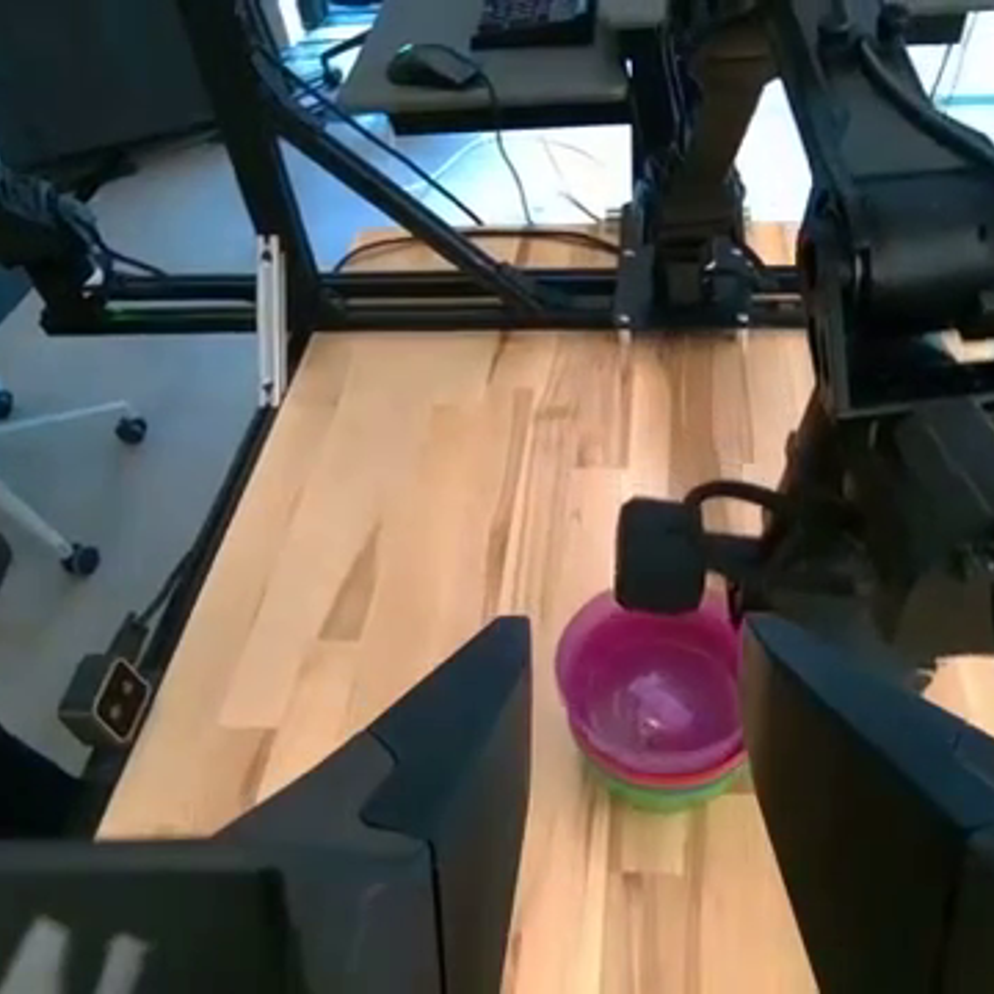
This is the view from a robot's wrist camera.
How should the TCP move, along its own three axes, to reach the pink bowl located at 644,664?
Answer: 3.9 cm right, 23.2 cm down, 38.0 cm forward.
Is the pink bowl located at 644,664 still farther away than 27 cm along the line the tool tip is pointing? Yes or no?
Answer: Yes.
